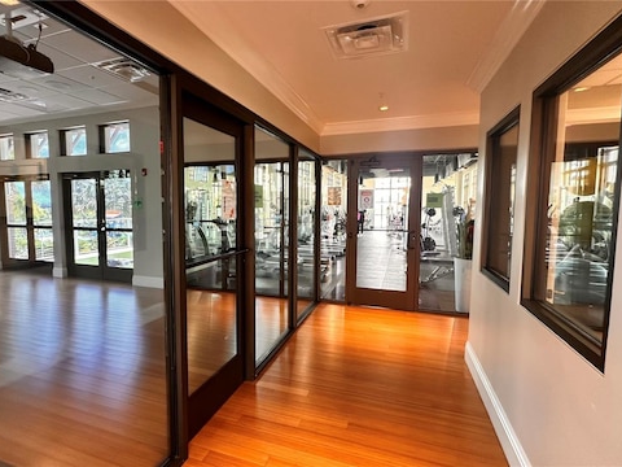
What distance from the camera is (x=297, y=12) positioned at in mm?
2197

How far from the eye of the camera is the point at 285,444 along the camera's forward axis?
2321mm

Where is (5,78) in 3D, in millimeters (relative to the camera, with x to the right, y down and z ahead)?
(-3144, -1596, 3232)

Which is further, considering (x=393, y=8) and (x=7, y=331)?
(x=7, y=331)

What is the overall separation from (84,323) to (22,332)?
2.06 feet

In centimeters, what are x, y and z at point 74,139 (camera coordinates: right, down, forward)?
(-358, -142, 485)

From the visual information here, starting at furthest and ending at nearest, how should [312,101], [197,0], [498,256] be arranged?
[312,101], [498,256], [197,0]

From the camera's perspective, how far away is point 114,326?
13.3 feet

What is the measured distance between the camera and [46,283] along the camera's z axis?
4429mm

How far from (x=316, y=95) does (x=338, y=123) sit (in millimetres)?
1384

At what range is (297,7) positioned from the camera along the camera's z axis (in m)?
2.14

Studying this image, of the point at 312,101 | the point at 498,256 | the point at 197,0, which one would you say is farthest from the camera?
the point at 312,101

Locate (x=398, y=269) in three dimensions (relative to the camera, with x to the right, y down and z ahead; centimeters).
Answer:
(131, 55, 553)

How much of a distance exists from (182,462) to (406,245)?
4.15 meters

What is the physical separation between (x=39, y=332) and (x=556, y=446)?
465cm

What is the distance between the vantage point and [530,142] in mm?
2207

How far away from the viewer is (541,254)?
2248 mm

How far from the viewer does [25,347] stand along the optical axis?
3337mm

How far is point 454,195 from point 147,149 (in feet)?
14.1

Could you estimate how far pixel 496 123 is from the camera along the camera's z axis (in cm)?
295

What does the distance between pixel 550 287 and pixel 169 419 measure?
7.92 ft

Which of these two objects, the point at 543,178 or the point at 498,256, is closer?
the point at 543,178

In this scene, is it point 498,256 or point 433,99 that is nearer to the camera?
point 498,256
